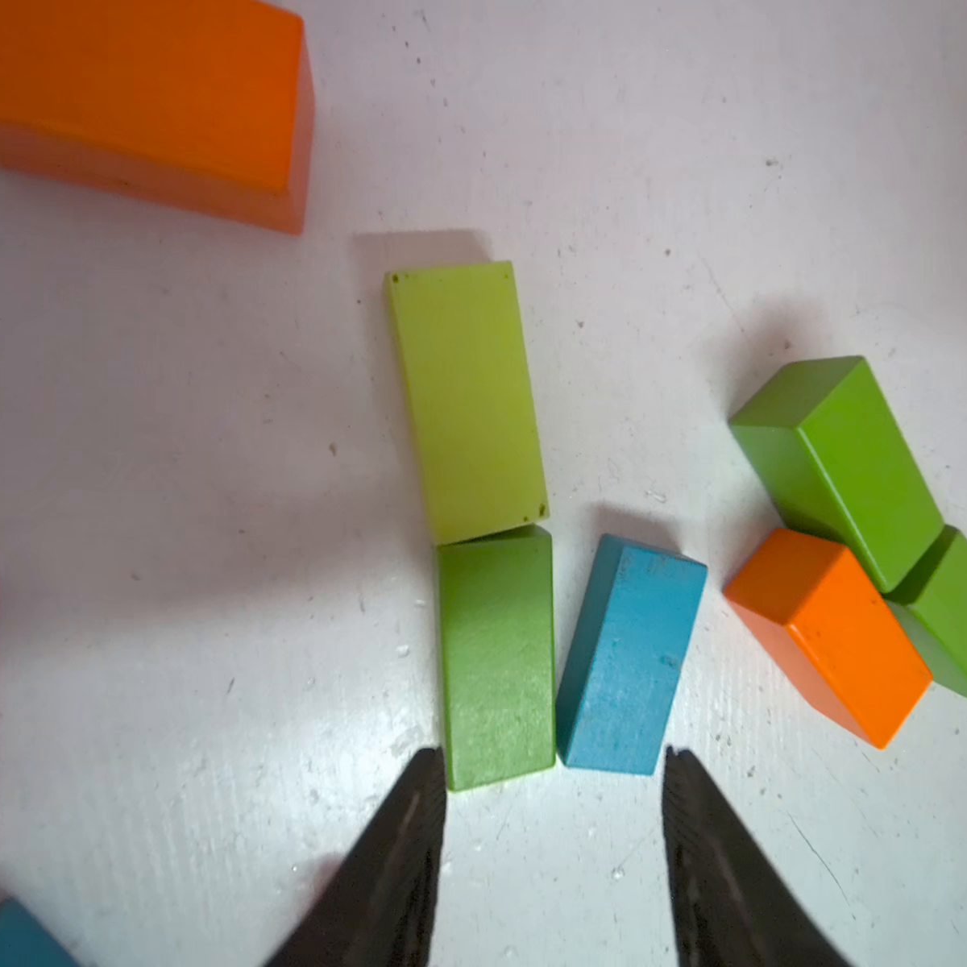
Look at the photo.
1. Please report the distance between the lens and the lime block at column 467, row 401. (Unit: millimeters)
I'd estimate 129 mm.
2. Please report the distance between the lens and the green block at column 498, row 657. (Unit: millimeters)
I'd estimate 139 mm.
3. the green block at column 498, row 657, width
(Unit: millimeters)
Just about 30 mm.
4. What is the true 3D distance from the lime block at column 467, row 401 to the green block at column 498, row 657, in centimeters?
approx 6.1 cm
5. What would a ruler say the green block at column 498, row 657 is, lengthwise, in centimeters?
around 6.1 cm
